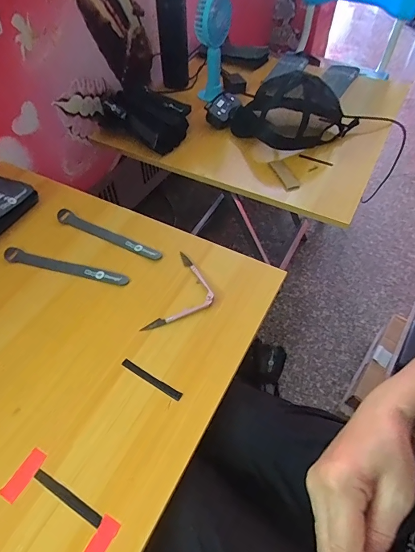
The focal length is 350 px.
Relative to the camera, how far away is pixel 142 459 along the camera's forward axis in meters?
0.378

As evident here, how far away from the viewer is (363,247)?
4.398ft

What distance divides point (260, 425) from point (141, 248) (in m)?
0.303

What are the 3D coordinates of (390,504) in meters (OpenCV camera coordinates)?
(0.129, 0.162, 0.250)

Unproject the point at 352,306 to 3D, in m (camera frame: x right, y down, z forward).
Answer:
(0.480, 0.102, 1.175)

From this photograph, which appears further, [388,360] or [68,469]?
[388,360]

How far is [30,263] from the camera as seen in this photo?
534mm

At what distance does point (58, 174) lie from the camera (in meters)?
0.823

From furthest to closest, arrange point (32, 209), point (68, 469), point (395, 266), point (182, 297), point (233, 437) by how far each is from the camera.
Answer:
point (395, 266) > point (32, 209) > point (182, 297) > point (233, 437) > point (68, 469)

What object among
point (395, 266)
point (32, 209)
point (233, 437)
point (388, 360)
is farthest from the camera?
point (395, 266)

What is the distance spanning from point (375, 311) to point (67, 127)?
1051mm

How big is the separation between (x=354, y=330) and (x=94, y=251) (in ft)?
2.861

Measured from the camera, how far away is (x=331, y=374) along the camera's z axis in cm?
102.5

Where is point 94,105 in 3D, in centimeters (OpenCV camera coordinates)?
(-26.8, -40.6, 84.3)

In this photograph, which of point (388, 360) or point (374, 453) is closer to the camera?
point (374, 453)

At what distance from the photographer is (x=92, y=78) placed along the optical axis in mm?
807

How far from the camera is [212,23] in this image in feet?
2.484

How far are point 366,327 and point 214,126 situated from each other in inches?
29.97

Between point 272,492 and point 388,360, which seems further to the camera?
point 388,360

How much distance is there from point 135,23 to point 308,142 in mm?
508

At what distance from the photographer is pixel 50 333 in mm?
486

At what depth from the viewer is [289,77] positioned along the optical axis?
75.3 centimetres

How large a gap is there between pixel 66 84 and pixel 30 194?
0.309 metres
